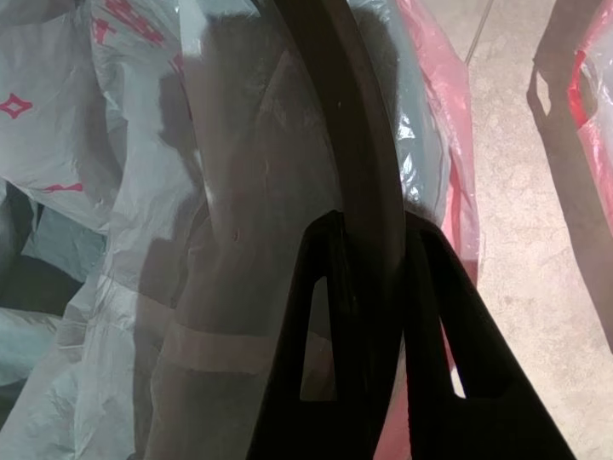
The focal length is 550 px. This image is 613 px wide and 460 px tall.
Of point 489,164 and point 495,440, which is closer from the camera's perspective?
point 495,440

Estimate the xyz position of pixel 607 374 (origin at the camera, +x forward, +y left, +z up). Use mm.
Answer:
(408, -233, -112)

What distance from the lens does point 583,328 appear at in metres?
0.405

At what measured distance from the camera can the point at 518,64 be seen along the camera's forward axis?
1.289 ft

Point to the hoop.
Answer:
(370, 164)

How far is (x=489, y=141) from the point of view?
0.395 m

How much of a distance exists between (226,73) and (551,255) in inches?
13.60

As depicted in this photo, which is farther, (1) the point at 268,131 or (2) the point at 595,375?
(2) the point at 595,375

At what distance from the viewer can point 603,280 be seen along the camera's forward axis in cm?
40.3

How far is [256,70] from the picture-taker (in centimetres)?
12.3

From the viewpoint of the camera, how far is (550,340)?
0.406 meters

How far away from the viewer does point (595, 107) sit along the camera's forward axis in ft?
1.072

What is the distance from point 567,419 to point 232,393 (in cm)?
37.0

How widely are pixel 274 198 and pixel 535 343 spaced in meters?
0.347

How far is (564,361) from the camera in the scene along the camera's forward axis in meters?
0.407

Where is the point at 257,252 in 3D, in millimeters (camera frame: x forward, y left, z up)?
(129, 12, -5)

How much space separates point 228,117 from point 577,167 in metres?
0.346

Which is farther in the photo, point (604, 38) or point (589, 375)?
point (589, 375)
